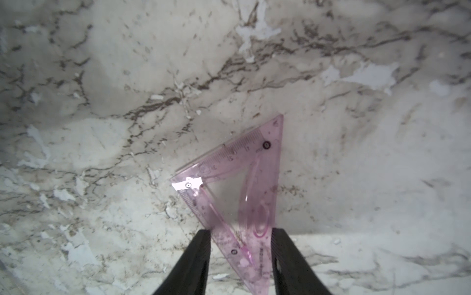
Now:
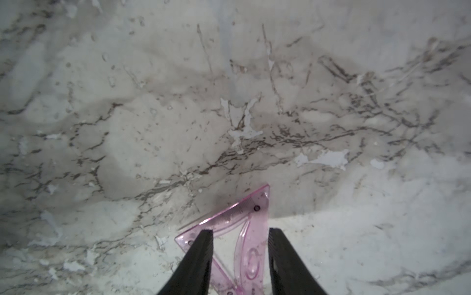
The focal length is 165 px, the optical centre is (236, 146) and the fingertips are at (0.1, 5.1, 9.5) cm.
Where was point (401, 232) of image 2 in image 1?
[459, 194]
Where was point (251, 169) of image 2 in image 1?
[263, 86]
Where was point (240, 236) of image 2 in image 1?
[246, 179]
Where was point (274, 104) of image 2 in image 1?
out of view
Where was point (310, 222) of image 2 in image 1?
[334, 167]
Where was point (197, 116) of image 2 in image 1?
[197, 4]
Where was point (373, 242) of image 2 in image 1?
[418, 203]
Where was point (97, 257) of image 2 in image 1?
[87, 186]
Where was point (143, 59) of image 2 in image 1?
out of view
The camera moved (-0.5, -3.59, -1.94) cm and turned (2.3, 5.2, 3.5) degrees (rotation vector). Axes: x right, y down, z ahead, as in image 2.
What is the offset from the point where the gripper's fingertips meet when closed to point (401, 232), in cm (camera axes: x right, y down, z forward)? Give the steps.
In image 1: (459, 194)
Lens distortion: small
Without the rotation = (459, 194) rotated by (-2.3, -5.2, -3.5) degrees = (425, 184)
Disparity in y = 184 - 232 = -48 px
Pixels from centre = 184 - 146 = 38 px
Depth = (focal length * move down - pixels from centre * move ahead) / disparity = (165 * (-3.59) - 38 * (-1.94)) / (-48) = (-592.35 - (-73.72)) / (-48) = -518.63 / (-48) = 10.8 cm
Right of the camera ~ 10.8 cm
Down from the camera ~ 5.3 cm
From the fingertips = (right, down, depth) - fingertips = (10.8, 5.3, 10.8) - (0.1, 5.1, 9.5) = (10.7, 0.2, 1.3) cm
If I closed now, would that point be between the fingertips? no
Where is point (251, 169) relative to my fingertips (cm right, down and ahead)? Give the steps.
In image 1: (263, 86)
Lens distortion: small
Without the rotation = (263, 86) rotated by (-2.3, -5.2, -3.5) degrees = (244, 93)
Disparity in y = 93 - 169 = -76 px
Pixels from centre = 93 - 146 = -53 px
Depth = (focal length * move down - pixels from centre * move ahead) / disparity = (165 * (-3.59) - (-53) * (-1.94)) / (-76) = (-592.35 - 102.82) / (-76) = -695.17 / (-76) = 9.1 cm
Right of the camera = (x - centre x) * depth / focal length = (251 - 236) * 9.1 / 165 = 0.8 cm
Down from the camera = (y - centre y) * depth / focal length = (169 - 146) * 9.1 / 165 = 1.3 cm
From the fingertips = (right, down, depth) - fingertips = (0.8, 1.3, 9.1) - (0.1, 5.1, 9.5) = (0.7, -3.8, -0.4) cm
If I closed now, would that point be between the fingertips? no
